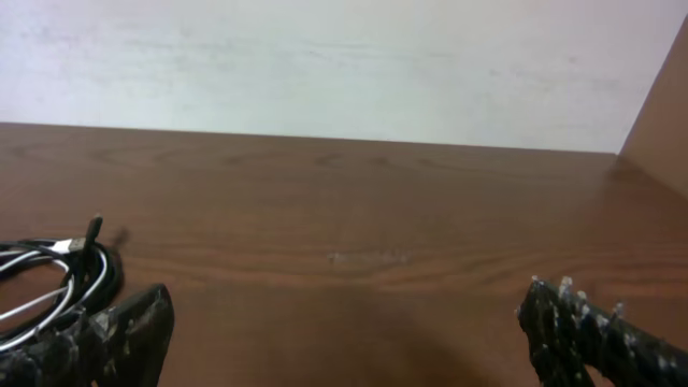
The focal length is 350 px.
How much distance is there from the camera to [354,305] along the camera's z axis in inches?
12.11

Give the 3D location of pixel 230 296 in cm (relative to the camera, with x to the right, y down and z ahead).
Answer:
(-9.7, 9.2, 30.8)

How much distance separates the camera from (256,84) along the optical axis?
1.857 ft

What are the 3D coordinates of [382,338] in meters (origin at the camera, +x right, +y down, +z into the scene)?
(0.034, 0.118, 0.282)

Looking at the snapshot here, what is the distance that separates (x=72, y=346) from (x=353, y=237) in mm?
332

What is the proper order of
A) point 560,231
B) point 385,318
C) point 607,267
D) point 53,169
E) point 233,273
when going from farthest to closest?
1. point 53,169
2. point 560,231
3. point 607,267
4. point 233,273
5. point 385,318

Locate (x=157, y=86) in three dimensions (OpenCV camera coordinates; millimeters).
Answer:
(-298, -171, 563)

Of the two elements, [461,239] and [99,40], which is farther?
[99,40]

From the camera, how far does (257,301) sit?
0.304 meters

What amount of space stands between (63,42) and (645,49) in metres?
0.913

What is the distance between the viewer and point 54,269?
319 millimetres

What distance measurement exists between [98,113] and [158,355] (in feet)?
2.090

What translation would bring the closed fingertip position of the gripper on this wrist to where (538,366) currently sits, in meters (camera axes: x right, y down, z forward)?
(0.050, 0.010, -0.007)

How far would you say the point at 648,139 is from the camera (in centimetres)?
59.2

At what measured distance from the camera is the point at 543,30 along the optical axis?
538 millimetres

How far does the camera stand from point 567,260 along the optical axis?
1.244 feet

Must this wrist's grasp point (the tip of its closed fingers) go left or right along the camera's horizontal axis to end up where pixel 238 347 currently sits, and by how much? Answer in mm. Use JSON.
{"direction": "left", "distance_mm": 78}

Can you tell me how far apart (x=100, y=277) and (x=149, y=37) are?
393mm

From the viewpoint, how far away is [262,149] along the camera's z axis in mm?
562

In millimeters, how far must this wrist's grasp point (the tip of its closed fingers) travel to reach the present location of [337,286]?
238

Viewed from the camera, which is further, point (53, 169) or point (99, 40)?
point (99, 40)

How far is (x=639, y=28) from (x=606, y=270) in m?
0.422

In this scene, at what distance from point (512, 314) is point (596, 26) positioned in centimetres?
49.6

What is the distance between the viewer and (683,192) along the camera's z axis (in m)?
0.534

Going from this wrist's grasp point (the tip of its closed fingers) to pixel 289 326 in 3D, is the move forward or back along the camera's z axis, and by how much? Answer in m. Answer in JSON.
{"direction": "forward", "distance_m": 0.191}

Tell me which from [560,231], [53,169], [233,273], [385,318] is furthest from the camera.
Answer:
[53,169]

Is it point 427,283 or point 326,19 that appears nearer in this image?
point 427,283
